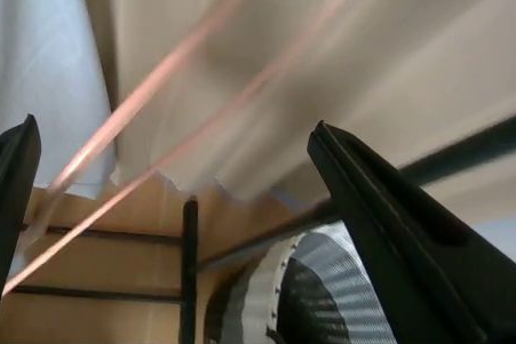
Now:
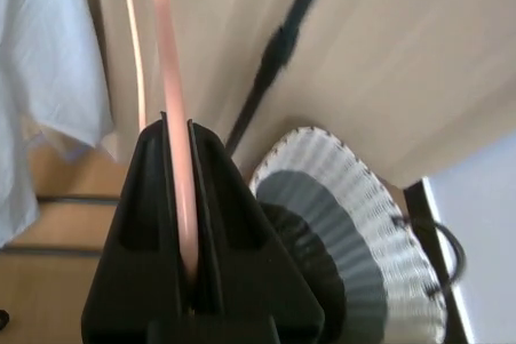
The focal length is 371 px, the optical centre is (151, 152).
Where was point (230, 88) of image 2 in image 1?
[252, 132]
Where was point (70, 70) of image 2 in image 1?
[76, 129]
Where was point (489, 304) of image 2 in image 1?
out of view
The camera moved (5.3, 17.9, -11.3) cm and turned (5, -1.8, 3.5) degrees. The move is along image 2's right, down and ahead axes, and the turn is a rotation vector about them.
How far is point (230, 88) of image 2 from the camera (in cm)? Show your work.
In image 1: (252, 132)
Lens distortion: small
With the camera's turn undone = (252, 132) rotated by (-5, 1.8, -3.5) degrees = (264, 158)
Disparity in y = 158 - 88 = 70 px
Pixels from centre = 158 - 152 = 6 px
Depth = (focal length × move down - pixels from centre × move ahead) / disparity = (371 × 17.9 - 6 × (-11.3)) / 70 = (6640.9 - (-67.8)) / 70 = 6708.7 / 70 = 95.8 cm
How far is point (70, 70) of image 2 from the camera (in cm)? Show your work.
In image 1: (76, 129)
Lens distortion: small
With the camera's turn undone = (76, 129) rotated by (-5, 1.8, -3.5) degrees = (88, 166)
Disparity in y = 166 - 70 = 96 px
Pixels from centre = 166 - 152 = 14 px
Depth = (focal length × move down - pixels from centre × move ahead) / disparity = (371 × 17.9 - 14 × (-11.3)) / 96 = (6640.9 - (-158.2)) / 96 = 6799.1 / 96 = 70.8 cm
